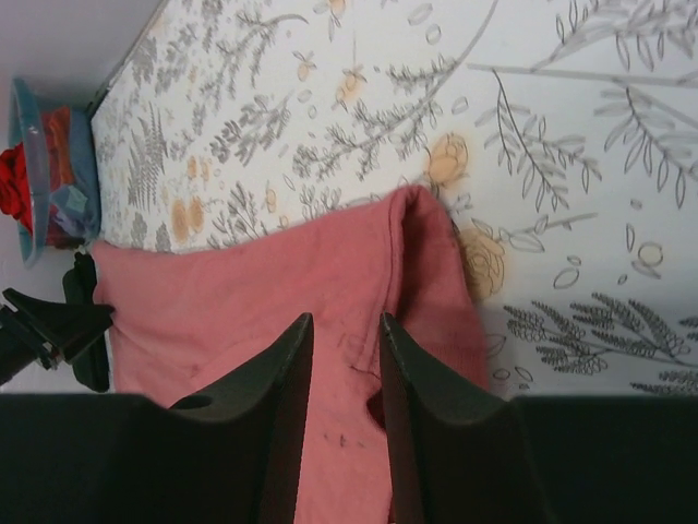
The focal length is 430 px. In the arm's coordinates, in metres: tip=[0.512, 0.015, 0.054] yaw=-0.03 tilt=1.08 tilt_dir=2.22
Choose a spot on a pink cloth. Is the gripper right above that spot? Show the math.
Pink cloth: pixel (197, 313)
Where the gripper would land: (408, 309)
Offset right in the image ~ -0.229 m
Offset up in the image ~ -0.043 m
Image right, in the arm's axes = (cos(yaw), sin(yaw)) = (cos(-0.03), sin(-0.03)) = (1.000, -0.030)
Image up, in the arm's axes = (-sin(yaw), cos(yaw)) = (0.030, 1.000)
Move = offset right * image right + offset up * image up = -0.229 * (1.000, -0.030) + (-0.043) * (0.030, 1.000) = (-0.230, -0.036) m
Target = tip + move = (0.512, 0.015) + (-0.230, -0.036) = (0.282, -0.021) m
Distance to move = sqrt((-0.230)**2 + (-0.036)**2) = 0.233 m
Lined up (within 0.02 m)? 0.233 >= 0.02, so no
